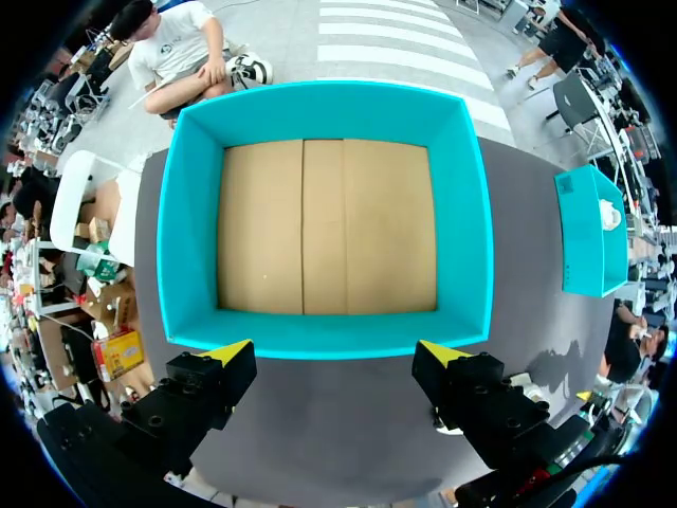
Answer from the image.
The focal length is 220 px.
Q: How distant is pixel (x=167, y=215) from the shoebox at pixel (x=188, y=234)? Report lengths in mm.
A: 51
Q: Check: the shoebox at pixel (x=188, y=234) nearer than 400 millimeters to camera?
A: Yes.
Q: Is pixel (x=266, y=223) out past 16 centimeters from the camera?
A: Yes.
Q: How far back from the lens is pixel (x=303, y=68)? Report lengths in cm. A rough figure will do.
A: 107
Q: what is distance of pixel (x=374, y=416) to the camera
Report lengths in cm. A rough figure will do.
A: 34
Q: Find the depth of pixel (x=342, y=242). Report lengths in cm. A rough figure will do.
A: 33
